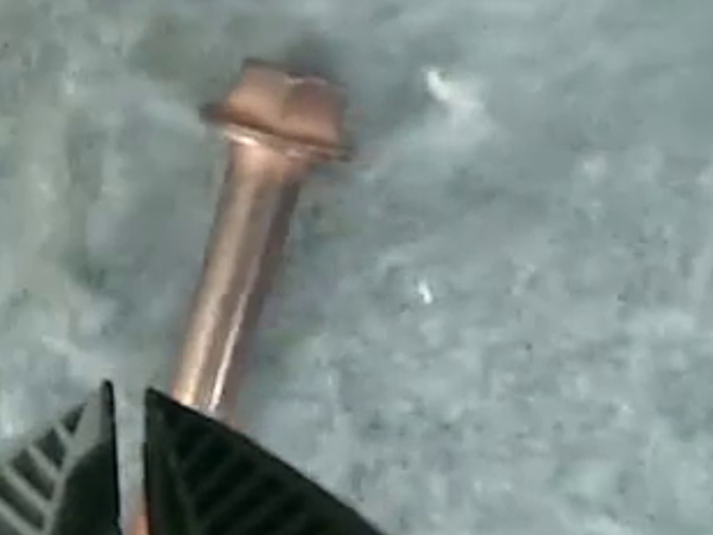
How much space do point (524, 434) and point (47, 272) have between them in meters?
0.072

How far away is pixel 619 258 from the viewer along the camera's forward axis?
0.497 ft

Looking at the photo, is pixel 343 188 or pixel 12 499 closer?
pixel 12 499

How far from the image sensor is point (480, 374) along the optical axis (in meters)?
0.152

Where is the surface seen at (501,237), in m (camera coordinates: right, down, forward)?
(0.020, -0.004, 0.150)

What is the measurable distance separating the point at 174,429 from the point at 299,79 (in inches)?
1.96

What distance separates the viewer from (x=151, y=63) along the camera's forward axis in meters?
0.142

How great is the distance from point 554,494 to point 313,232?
0.052 m

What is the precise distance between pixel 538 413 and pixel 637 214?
3.1cm

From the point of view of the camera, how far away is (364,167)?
14.6 cm

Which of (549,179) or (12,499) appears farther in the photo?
(549,179)

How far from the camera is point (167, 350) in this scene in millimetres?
148

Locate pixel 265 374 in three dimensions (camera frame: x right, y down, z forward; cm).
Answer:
(-1.3, 1.6, 15.2)

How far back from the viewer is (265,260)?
143 mm

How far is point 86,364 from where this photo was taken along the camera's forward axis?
0.146m

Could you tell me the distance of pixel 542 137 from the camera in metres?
0.147

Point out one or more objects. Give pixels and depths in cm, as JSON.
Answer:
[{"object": "loose bolt", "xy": [248, 235], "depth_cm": 14.1}]
